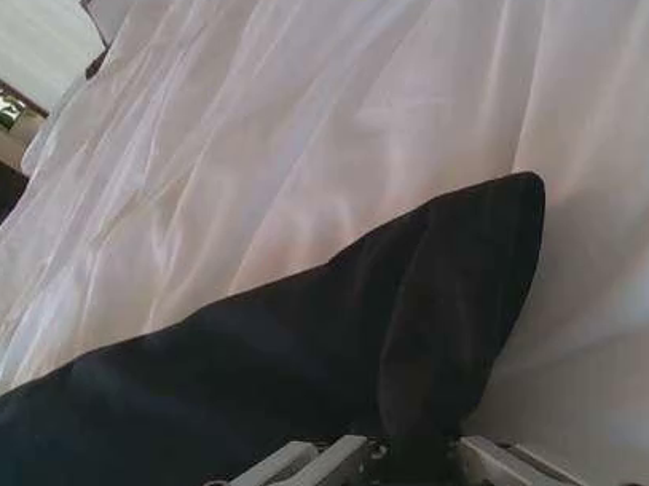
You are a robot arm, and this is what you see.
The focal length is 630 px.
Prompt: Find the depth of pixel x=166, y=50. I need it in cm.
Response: Maybe 78.5 cm.

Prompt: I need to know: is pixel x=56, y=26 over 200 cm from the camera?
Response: Yes

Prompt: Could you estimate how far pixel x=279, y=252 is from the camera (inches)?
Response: Looks like 12.4 in.

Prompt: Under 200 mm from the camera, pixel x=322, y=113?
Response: No

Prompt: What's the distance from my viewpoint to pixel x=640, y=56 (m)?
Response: The camera is 0.200 m from pixel x=640, y=56.

